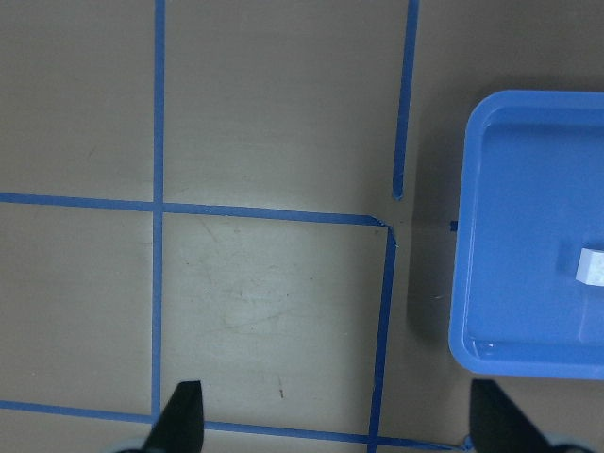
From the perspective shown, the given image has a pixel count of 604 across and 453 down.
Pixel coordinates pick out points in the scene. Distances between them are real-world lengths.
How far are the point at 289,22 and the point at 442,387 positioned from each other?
40.0 centimetres

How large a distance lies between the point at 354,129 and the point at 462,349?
9.29 inches

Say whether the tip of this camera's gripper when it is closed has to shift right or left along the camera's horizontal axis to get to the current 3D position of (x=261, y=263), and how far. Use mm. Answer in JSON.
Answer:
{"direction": "left", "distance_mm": 57}

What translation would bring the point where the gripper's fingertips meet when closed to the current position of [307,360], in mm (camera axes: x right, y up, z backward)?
(-10, -83, -306)

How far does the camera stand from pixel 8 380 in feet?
1.614

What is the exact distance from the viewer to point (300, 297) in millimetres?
456

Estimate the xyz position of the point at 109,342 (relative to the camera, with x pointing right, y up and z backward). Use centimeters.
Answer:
(-21.3, -12.4, -47.7)

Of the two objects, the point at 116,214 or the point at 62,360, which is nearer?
the point at 116,214

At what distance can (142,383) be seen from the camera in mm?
482

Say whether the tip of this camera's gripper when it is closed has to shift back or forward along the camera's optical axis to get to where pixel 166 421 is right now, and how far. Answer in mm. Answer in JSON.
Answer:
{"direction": "back", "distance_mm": 43}

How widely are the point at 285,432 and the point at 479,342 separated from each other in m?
0.230

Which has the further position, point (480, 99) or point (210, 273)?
point (210, 273)

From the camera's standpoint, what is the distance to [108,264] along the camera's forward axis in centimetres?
46.4

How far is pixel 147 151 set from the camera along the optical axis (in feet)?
1.453

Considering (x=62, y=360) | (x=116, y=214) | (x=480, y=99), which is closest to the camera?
(x=480, y=99)

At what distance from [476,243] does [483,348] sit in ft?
0.347

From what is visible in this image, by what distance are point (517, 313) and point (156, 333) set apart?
0.378m

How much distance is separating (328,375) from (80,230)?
0.303 meters

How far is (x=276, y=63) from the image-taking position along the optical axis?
0.422 meters

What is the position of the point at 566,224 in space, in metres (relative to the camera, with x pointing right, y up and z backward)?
(0.257, 0.004, -0.428)

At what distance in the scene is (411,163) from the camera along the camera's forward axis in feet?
1.406

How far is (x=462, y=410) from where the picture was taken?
0.463 m

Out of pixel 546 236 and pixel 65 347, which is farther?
pixel 65 347

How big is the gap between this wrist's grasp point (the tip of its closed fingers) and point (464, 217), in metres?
0.284

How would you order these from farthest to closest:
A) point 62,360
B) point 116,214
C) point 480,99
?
point 62,360, point 116,214, point 480,99

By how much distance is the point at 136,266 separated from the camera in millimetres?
462

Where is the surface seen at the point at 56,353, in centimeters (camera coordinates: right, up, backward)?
(-27.5, -13.8, -48.3)
